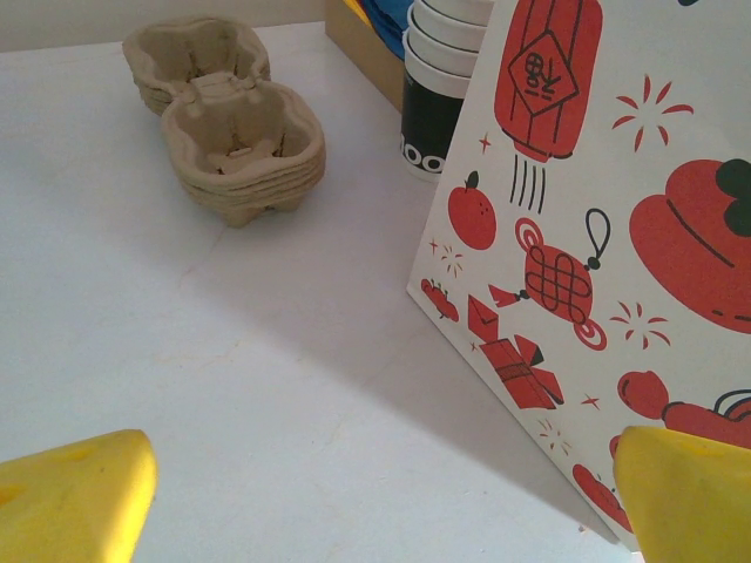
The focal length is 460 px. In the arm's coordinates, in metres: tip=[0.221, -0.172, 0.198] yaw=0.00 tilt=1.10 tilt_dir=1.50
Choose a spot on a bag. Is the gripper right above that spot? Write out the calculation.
Bag: pixel (582, 266)
Where the gripper would land: (340, 557)
Error right in the picture ≈ 0.087 m
Error up in the picture ≈ 0.089 m
Picture right, in the arm's axes = (cos(yaw), sin(yaw)) = (cos(0.00), sin(0.00)) = (1.000, 0.000)
Picture up, in the arm's axes = (-sin(yaw), cos(yaw)) = (0.000, 1.000)
Move = error right × picture right + error up × picture up = 0.087 × (1.000, 0.000) + 0.089 × (0.000, 1.000) = (0.087, 0.089) m
Target = tip + move = (0.221, -0.172) + (0.087, 0.089) = (0.308, -0.083) m
Length of the move = √(0.087² + 0.089²) = 0.124 m
Lined up (within 0.02 m)? 0.124 ≥ 0.02, so no
